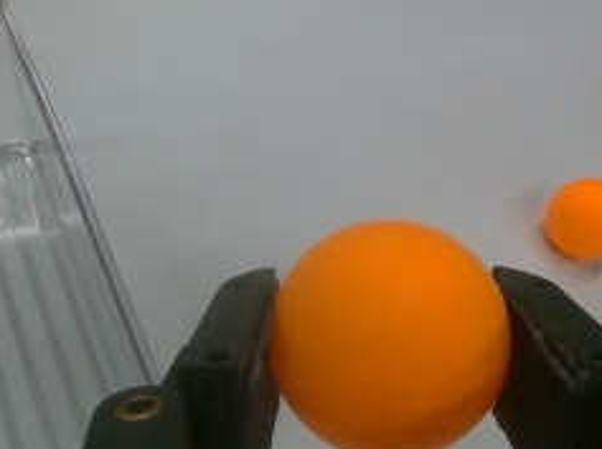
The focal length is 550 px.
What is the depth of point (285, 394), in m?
0.089
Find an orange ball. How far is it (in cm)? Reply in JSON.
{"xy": [590, 209], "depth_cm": 25.7}
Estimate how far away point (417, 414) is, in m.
0.079
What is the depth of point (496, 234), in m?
0.280
